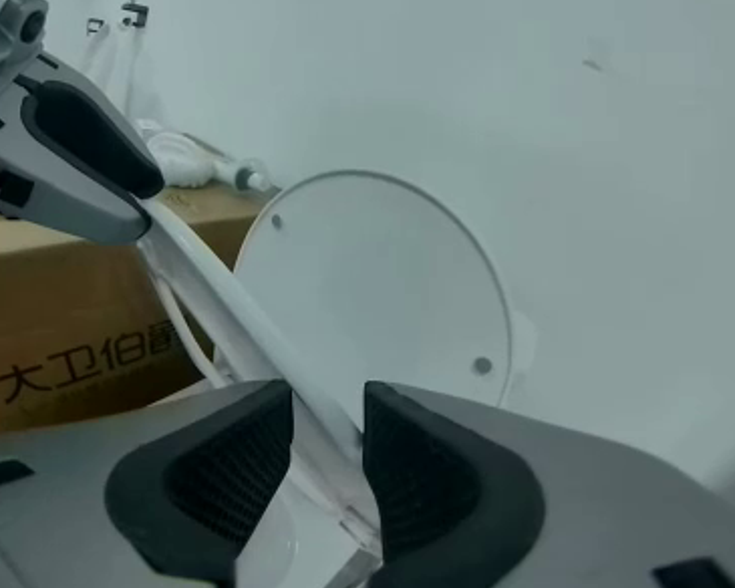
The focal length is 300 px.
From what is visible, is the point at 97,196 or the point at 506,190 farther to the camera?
the point at 506,190

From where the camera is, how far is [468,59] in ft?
1.24

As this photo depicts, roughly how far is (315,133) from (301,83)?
0.410ft

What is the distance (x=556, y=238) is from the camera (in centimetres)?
40.7

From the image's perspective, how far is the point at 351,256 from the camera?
318 mm

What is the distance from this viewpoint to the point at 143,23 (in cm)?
82.8

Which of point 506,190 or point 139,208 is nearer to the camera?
point 139,208

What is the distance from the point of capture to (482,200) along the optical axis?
443mm

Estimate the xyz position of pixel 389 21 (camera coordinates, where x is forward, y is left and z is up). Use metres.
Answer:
(0.409, -0.054, 0.474)

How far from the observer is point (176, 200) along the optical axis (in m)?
0.46

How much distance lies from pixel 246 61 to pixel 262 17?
123 mm

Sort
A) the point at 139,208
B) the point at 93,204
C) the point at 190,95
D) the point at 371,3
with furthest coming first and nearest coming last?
the point at 190,95
the point at 371,3
the point at 139,208
the point at 93,204

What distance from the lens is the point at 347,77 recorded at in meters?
0.48

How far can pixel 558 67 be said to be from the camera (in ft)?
1.06

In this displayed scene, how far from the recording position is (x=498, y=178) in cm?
42.1

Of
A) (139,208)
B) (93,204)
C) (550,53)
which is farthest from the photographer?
(550,53)

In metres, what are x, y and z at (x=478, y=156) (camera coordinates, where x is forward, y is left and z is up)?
(0.425, -0.174, 0.203)

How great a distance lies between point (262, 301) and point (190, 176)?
1.090 ft

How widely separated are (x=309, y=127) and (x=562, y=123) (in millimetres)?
466

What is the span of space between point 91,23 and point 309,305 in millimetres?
2837

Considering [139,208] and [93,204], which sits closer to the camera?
[93,204]

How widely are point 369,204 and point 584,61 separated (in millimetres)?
377

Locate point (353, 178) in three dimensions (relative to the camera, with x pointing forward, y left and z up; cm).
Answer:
(29.8, 1.3, 11.9)
